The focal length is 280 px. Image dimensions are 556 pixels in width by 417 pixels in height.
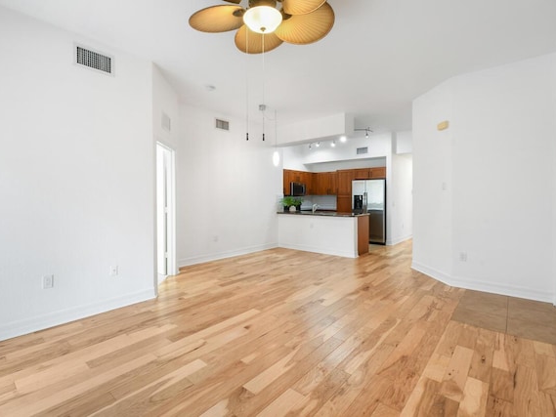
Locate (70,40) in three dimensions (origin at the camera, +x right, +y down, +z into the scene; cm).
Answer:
(-211, -171, 282)

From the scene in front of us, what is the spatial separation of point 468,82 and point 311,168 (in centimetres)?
582

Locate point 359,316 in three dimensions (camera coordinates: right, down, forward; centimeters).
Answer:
(84, 113, 296)

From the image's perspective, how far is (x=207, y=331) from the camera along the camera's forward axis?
263 cm

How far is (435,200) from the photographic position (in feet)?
14.3

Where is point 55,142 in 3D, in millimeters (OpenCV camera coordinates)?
(-2204, -657, 2729)

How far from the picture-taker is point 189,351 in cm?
229

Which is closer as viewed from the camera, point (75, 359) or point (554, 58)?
point (75, 359)

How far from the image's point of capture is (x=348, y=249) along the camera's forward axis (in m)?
6.01

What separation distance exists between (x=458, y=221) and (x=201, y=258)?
428 centimetres

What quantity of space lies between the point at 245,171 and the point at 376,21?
4037 mm

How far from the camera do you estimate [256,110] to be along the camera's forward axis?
5525 millimetres

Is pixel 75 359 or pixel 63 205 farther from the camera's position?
pixel 63 205

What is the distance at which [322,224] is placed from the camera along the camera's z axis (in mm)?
6413

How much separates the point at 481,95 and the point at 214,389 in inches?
178

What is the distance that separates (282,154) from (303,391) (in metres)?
6.87

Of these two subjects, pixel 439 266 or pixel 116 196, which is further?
pixel 439 266

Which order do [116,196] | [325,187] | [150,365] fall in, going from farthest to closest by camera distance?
[325,187]
[116,196]
[150,365]

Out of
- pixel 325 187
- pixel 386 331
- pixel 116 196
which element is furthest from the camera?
pixel 325 187

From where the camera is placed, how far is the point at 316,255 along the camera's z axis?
241 inches

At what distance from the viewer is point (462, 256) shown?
398 cm

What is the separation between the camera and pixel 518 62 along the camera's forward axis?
11.7 feet

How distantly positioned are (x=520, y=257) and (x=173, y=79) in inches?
202
